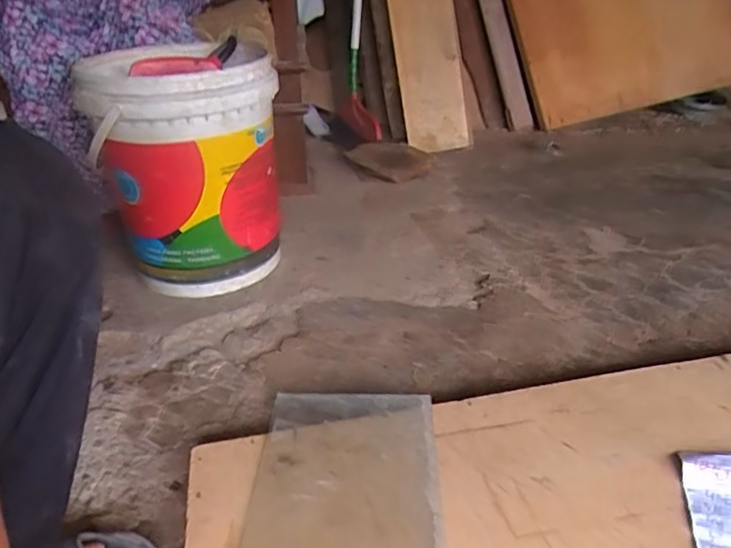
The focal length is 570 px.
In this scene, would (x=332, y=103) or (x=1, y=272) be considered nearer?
(x=1, y=272)

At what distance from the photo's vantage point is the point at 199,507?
55.3 cm

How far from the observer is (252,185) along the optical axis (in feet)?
3.022

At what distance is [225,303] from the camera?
95.8cm

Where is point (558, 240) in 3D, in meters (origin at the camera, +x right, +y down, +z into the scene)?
(0.378, -0.066, 1.127)

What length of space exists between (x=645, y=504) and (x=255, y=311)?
615 millimetres

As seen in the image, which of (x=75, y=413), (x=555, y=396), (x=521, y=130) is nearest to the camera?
(x=75, y=413)

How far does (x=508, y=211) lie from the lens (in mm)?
1226

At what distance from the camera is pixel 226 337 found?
88.9cm

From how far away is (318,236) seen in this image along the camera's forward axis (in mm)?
1165

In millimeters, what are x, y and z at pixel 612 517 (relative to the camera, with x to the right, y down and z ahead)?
(231, 229, 540)

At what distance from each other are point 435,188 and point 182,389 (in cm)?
81.2

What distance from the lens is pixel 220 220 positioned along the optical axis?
90.7cm

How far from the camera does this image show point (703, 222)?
1134 millimetres

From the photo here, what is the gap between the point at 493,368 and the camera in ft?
2.567

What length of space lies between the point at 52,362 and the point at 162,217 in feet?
1.809

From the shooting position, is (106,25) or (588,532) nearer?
(588,532)

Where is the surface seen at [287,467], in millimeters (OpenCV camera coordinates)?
(-82, 202, 591)

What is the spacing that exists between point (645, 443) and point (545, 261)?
1.598 ft

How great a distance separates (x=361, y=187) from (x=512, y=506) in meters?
0.962

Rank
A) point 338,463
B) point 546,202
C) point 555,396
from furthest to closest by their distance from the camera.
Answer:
point 546,202 > point 555,396 > point 338,463

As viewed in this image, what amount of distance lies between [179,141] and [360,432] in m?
0.499

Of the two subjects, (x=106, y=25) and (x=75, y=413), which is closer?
(x=75, y=413)
